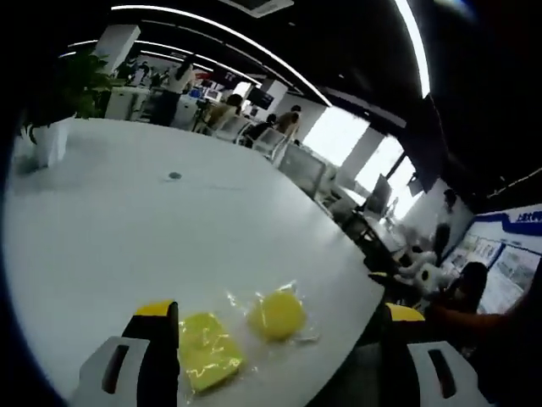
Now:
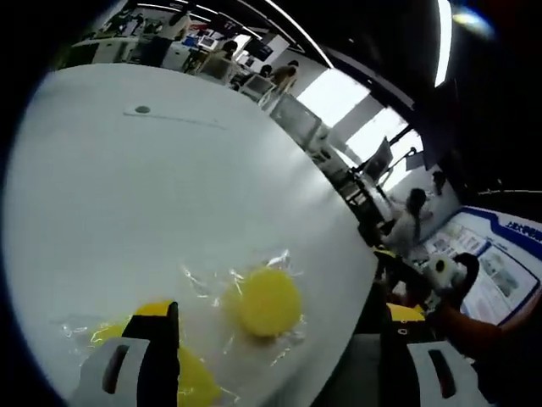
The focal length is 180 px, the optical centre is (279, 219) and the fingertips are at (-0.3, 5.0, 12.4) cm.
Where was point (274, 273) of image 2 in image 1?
[282, 293]
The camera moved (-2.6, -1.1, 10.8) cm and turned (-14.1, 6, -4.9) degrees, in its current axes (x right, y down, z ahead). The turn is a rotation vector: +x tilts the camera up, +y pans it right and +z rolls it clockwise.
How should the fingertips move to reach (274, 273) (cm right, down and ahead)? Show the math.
Match in image 1: (282, 293)
Lens distortion: too large to triangulate
Depth: about 18.8 cm
Right of the camera: about -0.6 cm
Down from the camera: about 5.8 cm
From the fingertips = (right, down, depth) - fingertips = (-0.6, 5.8, 18.8) - (-0.3, 5.0, 12.4) = (-0.3, 0.8, 6.4) cm
Would the fingertips close on that exact spot? no
